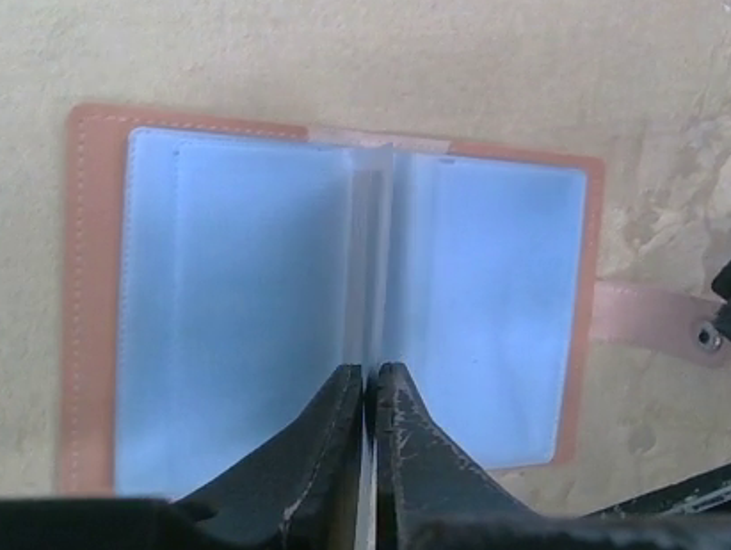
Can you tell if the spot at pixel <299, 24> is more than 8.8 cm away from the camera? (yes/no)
Yes.

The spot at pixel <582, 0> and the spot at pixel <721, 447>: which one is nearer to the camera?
The spot at pixel <582, 0>.

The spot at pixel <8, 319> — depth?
17.3 cm.

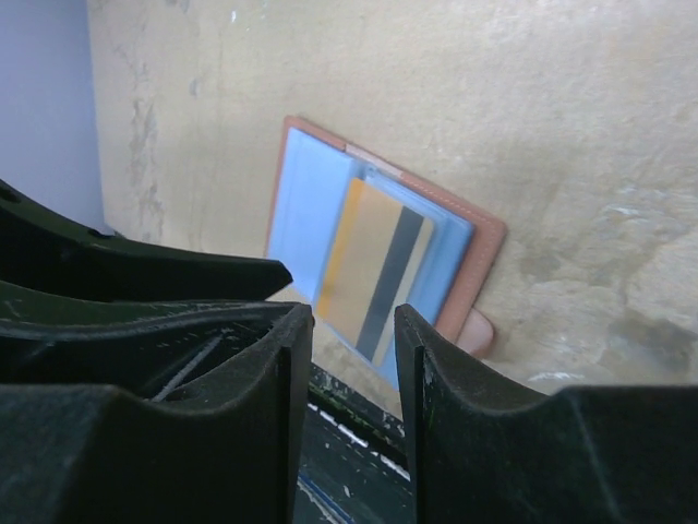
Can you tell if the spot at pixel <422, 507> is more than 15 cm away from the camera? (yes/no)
No.

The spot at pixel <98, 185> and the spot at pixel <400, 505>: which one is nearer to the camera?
The spot at pixel <400, 505>.

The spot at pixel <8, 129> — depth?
56.0 cm.

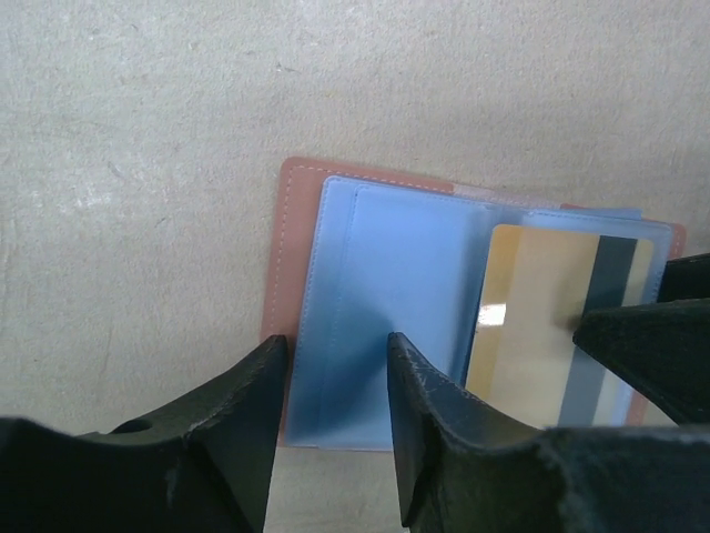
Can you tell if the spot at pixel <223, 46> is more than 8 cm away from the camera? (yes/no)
Yes.

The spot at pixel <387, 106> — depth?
14.4 cm.

